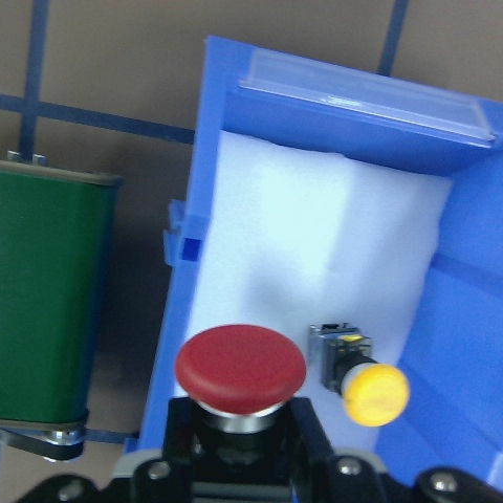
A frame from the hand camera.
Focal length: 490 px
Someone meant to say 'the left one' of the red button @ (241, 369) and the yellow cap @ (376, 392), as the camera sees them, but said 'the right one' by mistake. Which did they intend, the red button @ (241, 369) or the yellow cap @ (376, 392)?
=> The red button.
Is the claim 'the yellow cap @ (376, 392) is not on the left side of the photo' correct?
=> Yes.
